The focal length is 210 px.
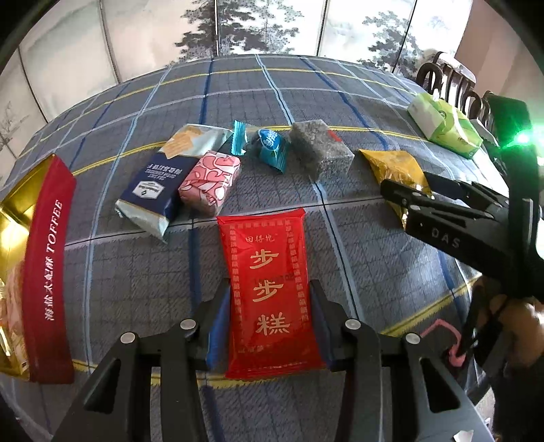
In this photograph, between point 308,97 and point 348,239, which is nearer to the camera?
point 348,239

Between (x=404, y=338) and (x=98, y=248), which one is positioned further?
(x=98, y=248)

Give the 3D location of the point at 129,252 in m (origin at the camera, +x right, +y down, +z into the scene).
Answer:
(-0.110, 0.016, 0.135)

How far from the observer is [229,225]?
13.1 cm

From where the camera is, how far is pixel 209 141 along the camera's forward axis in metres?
0.171

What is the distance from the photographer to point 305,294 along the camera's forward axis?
11.2 centimetres

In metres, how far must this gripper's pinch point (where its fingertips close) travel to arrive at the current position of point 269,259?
0.020

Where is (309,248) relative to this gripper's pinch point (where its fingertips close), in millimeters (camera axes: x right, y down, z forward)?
(27, -23, 16)

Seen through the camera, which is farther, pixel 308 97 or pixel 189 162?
pixel 308 97

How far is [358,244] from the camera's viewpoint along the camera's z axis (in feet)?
0.491

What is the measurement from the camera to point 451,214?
3.84 inches

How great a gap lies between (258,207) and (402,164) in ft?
0.498

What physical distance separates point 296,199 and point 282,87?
22.2 cm

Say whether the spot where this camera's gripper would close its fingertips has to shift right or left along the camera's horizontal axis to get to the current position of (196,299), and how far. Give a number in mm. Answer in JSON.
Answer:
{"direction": "left", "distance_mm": 48}

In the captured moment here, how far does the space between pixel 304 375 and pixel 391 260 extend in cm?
10.6

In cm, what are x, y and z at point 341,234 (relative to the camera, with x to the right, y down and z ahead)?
(5.4, 0.2, 15.3)

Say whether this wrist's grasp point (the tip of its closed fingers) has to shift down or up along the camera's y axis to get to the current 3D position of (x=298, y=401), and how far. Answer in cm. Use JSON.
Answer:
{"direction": "down", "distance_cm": 6.8}

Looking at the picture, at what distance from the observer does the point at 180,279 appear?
5.08 inches

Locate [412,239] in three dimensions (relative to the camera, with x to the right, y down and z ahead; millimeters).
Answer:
(124, 7, 154)

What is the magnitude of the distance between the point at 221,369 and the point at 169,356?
0.195 ft

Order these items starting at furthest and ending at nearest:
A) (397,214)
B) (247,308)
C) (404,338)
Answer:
(397,214)
(247,308)
(404,338)

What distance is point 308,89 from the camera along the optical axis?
27.1 cm

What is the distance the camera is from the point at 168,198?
5.50 inches

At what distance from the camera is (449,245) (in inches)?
3.58

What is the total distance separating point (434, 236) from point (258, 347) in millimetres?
121

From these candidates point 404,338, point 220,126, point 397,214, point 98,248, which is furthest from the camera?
point 220,126

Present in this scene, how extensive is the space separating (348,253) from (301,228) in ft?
0.143
